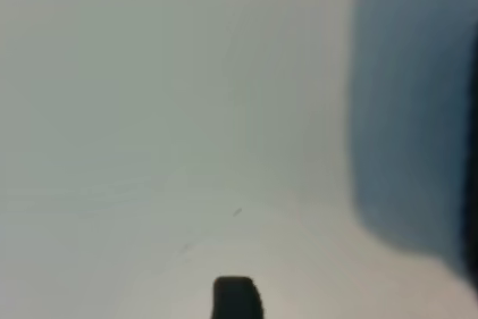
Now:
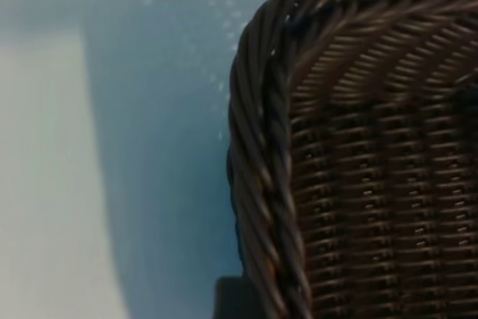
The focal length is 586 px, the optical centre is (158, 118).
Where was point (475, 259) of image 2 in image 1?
out of view
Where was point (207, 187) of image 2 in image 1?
[444, 86]
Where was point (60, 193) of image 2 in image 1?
[314, 72]
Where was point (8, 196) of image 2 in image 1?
[271, 69]
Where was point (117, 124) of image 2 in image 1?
[371, 16]
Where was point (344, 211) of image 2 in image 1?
out of view
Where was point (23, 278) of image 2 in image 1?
[275, 142]
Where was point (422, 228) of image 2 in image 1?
out of view
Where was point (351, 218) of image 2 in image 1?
out of view
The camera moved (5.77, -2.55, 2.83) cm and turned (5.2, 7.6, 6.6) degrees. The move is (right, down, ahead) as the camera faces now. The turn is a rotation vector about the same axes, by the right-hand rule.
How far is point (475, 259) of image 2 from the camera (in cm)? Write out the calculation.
In image 1: out of view, so can't triangulate
Depth ≈ 21.2 cm
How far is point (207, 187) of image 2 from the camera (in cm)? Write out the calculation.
In image 1: (444, 86)
Lens distortion: small
Corrected for the turn = (444, 86) rotated by (-5.2, -7.6, -6.6) degrees = (350, 113)
Shift in x = 350 - 207 = 143 px
Pixels from centre = 350 - 158 = 192 px
Depth = (focal length * move right - pixels from centre * move ahead) / shift = (586 * 5.77 - 192 * 2.83) / 143 = (3381.22 - 543.36) / 143 = 2837.86 / 143 = 19.8 cm
